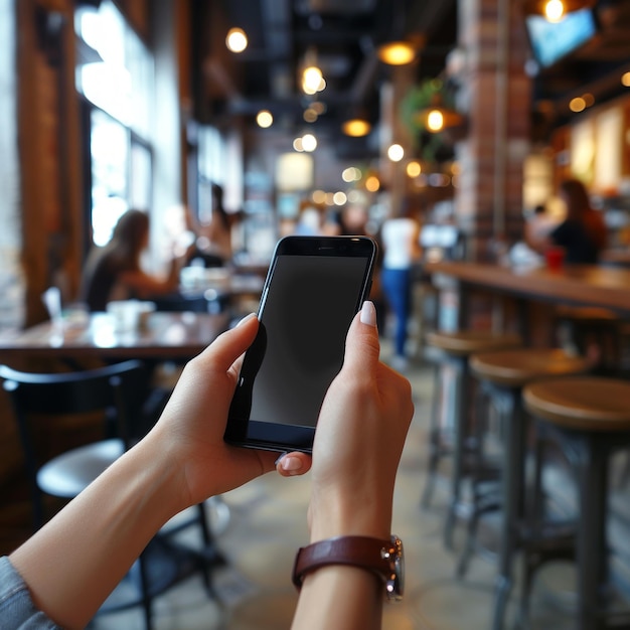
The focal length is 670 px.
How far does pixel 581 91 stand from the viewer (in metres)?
8.73

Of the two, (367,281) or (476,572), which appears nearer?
(367,281)

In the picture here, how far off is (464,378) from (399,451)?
7.10ft

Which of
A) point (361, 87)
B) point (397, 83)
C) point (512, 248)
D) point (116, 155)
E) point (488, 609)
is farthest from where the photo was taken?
point (361, 87)

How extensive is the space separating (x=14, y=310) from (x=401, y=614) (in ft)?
7.15

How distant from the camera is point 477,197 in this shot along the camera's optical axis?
13.3 feet

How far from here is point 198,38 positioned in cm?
842

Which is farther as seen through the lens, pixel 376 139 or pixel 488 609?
pixel 376 139

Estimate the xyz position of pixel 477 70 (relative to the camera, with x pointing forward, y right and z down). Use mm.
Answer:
(3984, 964, -1447)

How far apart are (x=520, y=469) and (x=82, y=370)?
2105 millimetres

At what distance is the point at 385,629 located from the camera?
207 centimetres

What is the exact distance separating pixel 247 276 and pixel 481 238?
2.62 meters

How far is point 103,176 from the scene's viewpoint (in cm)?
523

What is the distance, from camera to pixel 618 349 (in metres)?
3.56

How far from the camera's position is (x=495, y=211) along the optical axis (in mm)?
4059

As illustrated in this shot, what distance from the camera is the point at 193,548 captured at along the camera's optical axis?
263cm

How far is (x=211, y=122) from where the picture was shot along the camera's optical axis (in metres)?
11.3

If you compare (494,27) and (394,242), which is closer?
(494,27)

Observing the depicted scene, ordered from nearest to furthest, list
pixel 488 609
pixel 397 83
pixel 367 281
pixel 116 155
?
pixel 367 281, pixel 488 609, pixel 116 155, pixel 397 83

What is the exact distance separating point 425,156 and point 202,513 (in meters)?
8.66

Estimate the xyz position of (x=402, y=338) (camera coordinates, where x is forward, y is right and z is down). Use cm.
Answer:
(630, 82, 22)

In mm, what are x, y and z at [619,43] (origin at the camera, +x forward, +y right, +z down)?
(7270, 3294, -2935)

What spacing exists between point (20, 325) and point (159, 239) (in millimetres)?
4271
